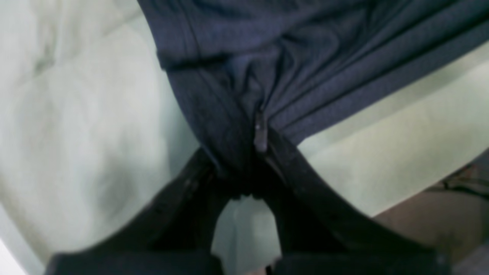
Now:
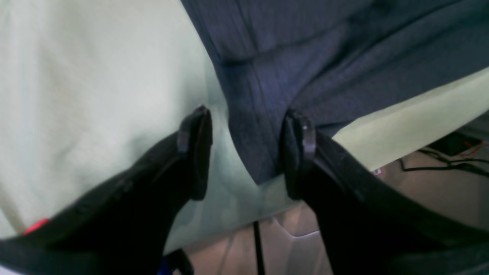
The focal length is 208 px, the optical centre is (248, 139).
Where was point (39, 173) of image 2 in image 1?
[88, 228]
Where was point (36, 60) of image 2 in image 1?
[91, 137]
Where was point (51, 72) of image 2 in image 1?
[103, 146]
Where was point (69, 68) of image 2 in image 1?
[119, 143]
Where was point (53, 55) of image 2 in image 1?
[106, 133]
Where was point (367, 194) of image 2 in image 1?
on the gripper
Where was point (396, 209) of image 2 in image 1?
on the gripper
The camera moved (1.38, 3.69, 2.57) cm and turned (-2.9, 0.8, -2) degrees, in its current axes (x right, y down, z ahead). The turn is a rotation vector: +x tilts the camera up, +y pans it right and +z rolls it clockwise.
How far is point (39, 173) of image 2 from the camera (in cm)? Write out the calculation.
Match in image 1: (88, 228)
Lens distortion: small
Without the rotation = (88, 228) rotated by (2.9, -0.8, 2) degrees = (84, 211)
Disparity in x = 84 - 39 = 45 px
Pixels from centre = 84 - 248 = -164 px
Depth = (focal length * move right - pixels from centre * move ahead) / disparity = (208 * 1.38 - (-164) * 2.57) / 45 = (287.04 - (-421.48)) / 45 = 708.52 / 45 = 15.7 cm
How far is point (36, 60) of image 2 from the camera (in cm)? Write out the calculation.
Match in image 1: (91, 137)
Lens distortion: too large to triangulate
Depth by eye: about 13.1 cm
